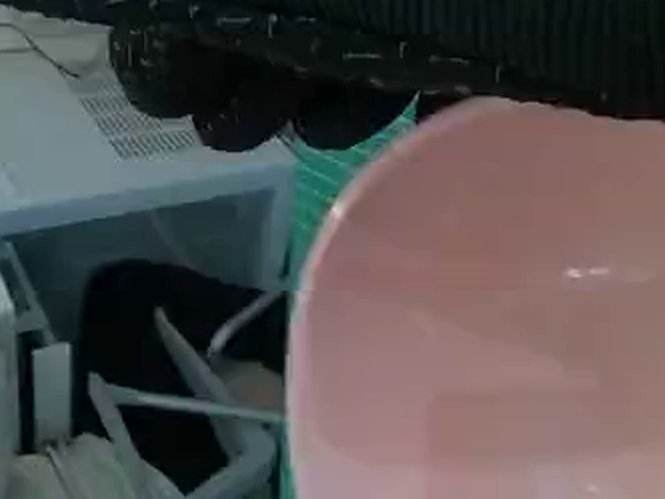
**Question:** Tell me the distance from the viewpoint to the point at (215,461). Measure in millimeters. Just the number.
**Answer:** 1087

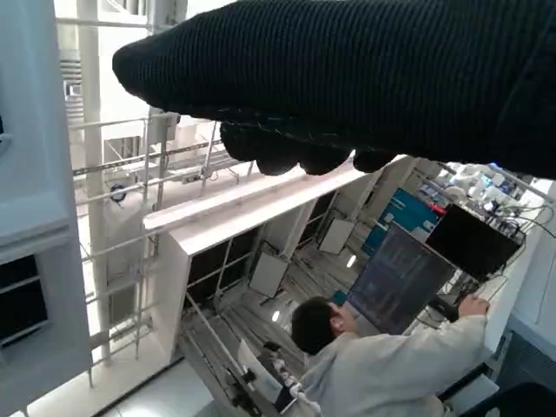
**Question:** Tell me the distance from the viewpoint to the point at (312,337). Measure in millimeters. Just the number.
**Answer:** 1154

